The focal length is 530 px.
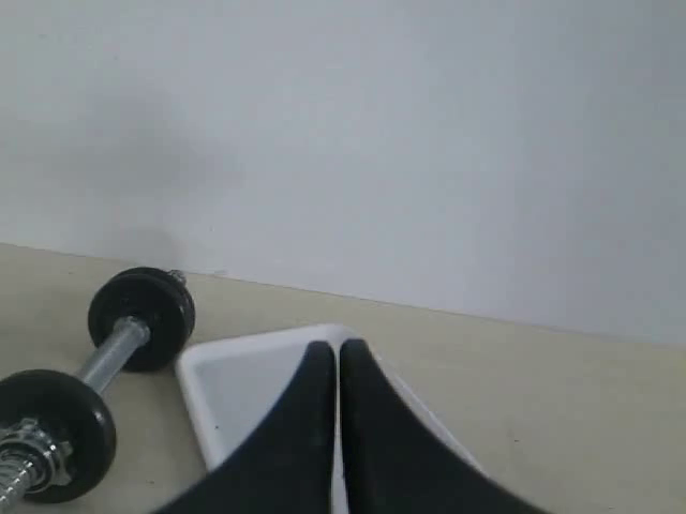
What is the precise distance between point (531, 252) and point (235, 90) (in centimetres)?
39.6

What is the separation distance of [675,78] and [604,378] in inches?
12.60

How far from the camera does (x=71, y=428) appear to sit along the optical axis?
0.337 m

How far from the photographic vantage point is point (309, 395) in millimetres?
90

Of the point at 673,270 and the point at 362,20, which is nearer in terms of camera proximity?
the point at 362,20

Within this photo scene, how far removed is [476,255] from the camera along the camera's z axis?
0.644 meters

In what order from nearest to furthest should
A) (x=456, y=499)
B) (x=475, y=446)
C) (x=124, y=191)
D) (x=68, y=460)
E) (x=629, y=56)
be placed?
1. (x=456, y=499)
2. (x=68, y=460)
3. (x=475, y=446)
4. (x=629, y=56)
5. (x=124, y=191)

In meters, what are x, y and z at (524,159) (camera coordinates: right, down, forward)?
(0.205, -0.085, 0.595)

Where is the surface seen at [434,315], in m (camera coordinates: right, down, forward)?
(0.117, 0.102, 0.664)

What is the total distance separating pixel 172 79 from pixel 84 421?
410 mm

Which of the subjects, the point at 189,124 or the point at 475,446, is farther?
the point at 189,124

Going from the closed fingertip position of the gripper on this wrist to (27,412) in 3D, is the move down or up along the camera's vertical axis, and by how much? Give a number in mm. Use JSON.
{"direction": "down", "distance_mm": 80}

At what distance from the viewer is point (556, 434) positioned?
0.474 metres

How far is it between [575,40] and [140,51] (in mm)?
472

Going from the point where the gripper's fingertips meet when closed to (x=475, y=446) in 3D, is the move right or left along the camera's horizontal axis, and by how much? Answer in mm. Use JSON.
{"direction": "right", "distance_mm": 114}

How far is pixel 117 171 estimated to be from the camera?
2.196 feet

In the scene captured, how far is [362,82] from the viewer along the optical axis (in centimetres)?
58.8

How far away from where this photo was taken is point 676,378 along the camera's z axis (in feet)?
1.920

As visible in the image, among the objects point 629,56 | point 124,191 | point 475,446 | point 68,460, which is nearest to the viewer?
point 68,460

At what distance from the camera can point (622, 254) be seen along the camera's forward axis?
61.9cm

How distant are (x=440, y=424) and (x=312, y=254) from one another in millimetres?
283

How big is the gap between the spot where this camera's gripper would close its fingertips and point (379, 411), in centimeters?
3.6

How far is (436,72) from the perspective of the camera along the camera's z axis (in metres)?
0.573

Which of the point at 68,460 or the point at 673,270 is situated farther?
the point at 673,270

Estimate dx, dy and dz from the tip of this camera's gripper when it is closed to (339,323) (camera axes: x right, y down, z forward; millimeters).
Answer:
(-2, 73, 498)

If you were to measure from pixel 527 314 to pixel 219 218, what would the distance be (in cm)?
40.7

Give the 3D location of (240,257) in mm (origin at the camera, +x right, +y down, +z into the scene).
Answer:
(-132, 30, 691)
